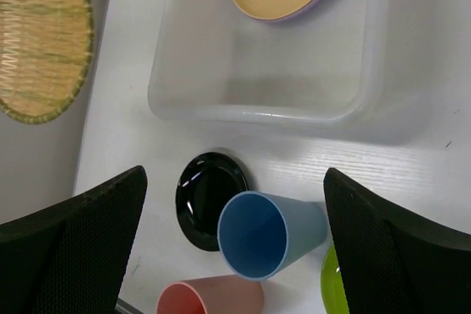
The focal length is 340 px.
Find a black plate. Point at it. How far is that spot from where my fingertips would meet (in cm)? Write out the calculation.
Where the fingertips would meet: at (234, 174), depth ≈ 14.9 cm
Black plate: at (212, 178), depth ≈ 52.5 cm
Ahead = object depth - fingertip depth = 52.5 - 14.9 = 37.6 cm
Right of the fingertips ≈ -4.9 cm
Down from the fingertips ≈ 5.5 cm
Total distance = sqrt(ahead^2 + right^2 + down^2) = sqrt(37.6^2 + (-4.9)^2 + 5.5^2) = 38.3 cm
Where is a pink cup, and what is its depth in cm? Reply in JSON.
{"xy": [212, 307], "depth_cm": 35.9}
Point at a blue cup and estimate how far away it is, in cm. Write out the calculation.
Position in the image: (265, 231)
Edges: (223, 255), (305, 202)
Span in pixels = sqrt((305 - 223)^2 + (255 - 202)^2) = 98 px
Physical span ≈ 11.2 cm
Distance = focal length * physical span / span in pixels = 340 * 11.2 / 98 = 38.9 cm
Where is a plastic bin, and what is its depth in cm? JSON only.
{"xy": [309, 69], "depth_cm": 46.3}
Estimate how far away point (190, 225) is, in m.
0.53
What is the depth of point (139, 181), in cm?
14.1
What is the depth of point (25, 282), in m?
0.07
